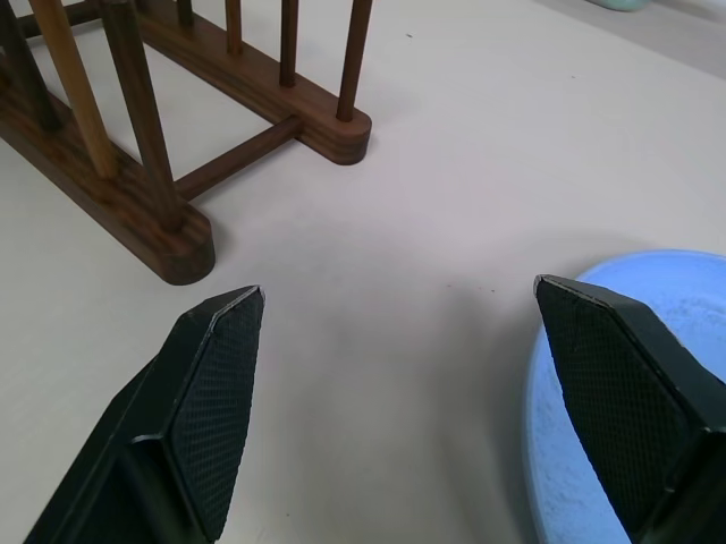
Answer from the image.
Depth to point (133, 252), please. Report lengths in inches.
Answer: 6.6in
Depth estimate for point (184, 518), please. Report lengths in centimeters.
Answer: 6.3cm
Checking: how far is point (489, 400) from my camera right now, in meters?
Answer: 0.151m
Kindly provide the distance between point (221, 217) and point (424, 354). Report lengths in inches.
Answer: 3.9in
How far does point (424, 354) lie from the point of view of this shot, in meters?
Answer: 0.158m
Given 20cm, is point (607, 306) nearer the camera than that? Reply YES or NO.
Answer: YES
